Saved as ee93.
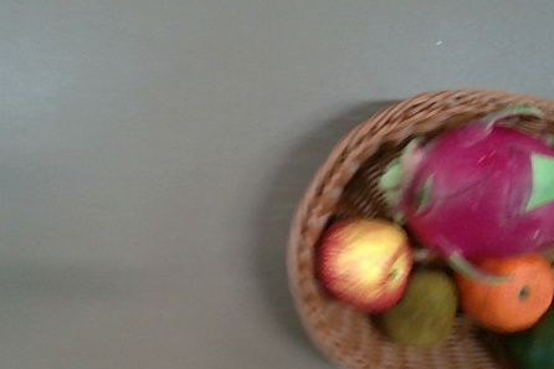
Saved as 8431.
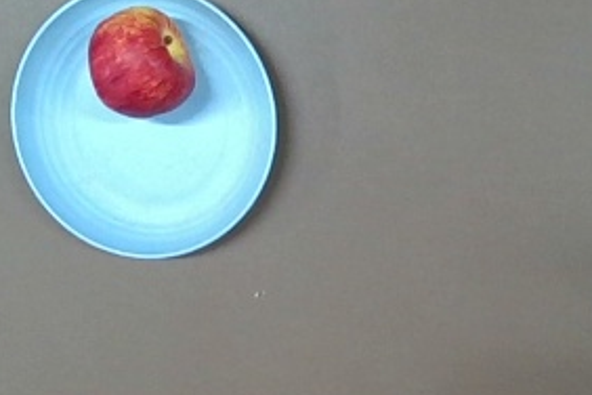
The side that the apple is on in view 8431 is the left.
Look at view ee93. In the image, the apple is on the right.
